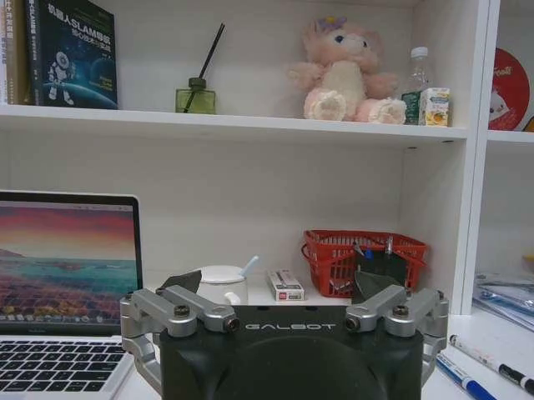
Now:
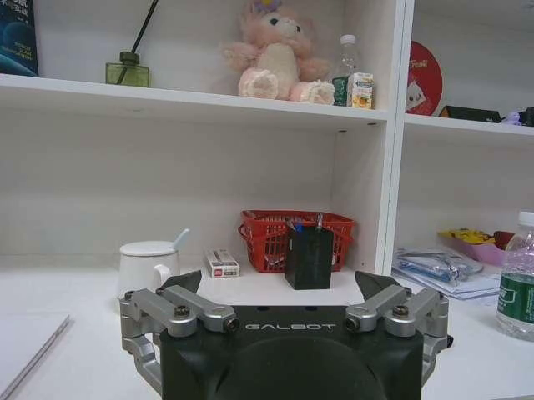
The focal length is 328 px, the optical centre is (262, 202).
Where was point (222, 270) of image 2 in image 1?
[286, 293]
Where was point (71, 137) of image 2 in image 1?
[144, 159]
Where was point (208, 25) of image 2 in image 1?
[271, 46]
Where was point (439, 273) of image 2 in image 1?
[531, 309]
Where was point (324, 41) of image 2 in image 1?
[392, 54]
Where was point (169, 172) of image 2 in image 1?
[233, 192]
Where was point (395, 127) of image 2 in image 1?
[477, 145]
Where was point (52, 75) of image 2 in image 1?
[128, 103]
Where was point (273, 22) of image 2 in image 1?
[338, 40]
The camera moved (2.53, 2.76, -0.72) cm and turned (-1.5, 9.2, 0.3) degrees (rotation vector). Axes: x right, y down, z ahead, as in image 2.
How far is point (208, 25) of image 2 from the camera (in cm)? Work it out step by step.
In image 1: (271, 46)
Lens distortion: small
Corrected for the turn = (271, 46) rotated by (1.5, -9.2, -0.3) degrees = (217, 34)
Parallax in x = 217 - 208 = 9 px, too small to triangulate
Estimated depth ≈ 77.3 cm
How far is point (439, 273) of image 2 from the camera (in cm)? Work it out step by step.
In image 1: (531, 309)
Lens distortion: small
Corrected for the turn = (531, 309) rotated by (1.5, -9.2, -0.3) degrees = (451, 288)
Parallax in y = 288 - 273 = 15 px
Pixels from centre = 288 - 202 = 86 px
Depth = (focal length × move down - pixels from centre × move ahead) / parallax = (328 × 2.76 - 86 × (-0.72)) / 15 = (905.28 - (-61.92)) / 15 = 967.2 / 15 = 64.5 cm
